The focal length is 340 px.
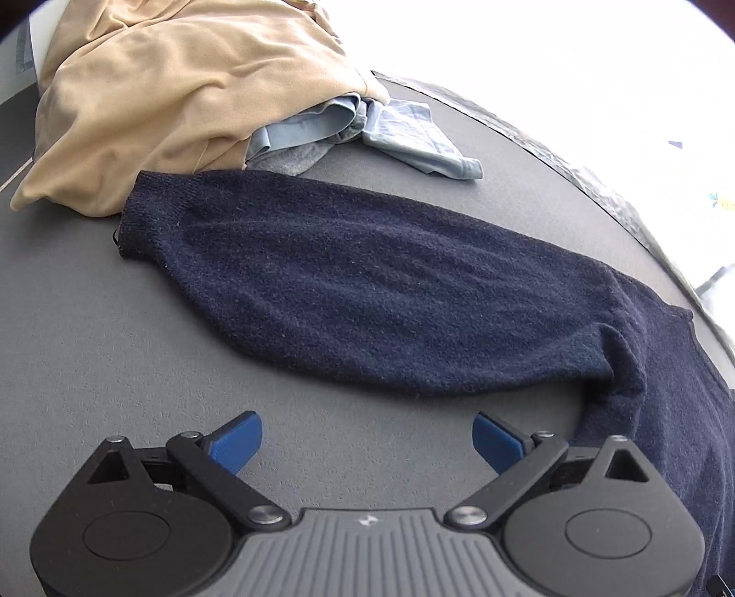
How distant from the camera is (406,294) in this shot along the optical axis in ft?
0.71

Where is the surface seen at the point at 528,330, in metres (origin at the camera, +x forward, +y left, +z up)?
(0.219, -0.111, 0.002)

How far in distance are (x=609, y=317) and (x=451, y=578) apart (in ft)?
0.93

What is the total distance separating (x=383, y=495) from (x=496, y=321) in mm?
134

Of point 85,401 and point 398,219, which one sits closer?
point 85,401

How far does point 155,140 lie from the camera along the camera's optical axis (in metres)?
0.19

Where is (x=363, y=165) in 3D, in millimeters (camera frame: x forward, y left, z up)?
(295, 4, 159)

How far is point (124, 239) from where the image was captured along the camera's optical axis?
18.1cm

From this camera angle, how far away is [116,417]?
0.478ft

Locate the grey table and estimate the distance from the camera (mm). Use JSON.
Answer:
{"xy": [92, 331], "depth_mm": 164}

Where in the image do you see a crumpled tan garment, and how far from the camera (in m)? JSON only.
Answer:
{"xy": [175, 92], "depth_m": 0.174}

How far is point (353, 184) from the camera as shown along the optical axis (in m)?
0.28

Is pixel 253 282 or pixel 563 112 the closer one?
pixel 253 282

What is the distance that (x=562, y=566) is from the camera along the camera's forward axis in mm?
41

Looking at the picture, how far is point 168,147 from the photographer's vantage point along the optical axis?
7.24 inches

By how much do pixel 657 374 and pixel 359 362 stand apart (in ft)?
0.94

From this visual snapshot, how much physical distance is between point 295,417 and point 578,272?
0.28m

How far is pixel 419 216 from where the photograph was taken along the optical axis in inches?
10.02

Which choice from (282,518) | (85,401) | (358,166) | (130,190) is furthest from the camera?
(358,166)
